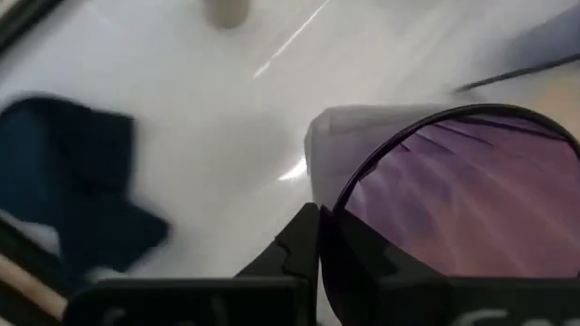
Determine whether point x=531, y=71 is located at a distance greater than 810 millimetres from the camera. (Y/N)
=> N
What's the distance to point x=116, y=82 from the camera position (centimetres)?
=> From where the picture was taken, point x=116, y=82 is about 37.1 centimetres away.
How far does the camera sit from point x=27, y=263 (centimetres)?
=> Point x=27, y=263 appears at a camera distance of 34.2 centimetres.
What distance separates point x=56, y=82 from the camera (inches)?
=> Point x=56, y=82 sits 14.1 inches from the camera.
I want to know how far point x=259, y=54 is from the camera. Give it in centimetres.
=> Point x=259, y=54 has a depth from the camera of 40.4 centimetres.
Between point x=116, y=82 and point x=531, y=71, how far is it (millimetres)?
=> The 3D distance between point x=531, y=71 and point x=116, y=82 comes to 628 millimetres.
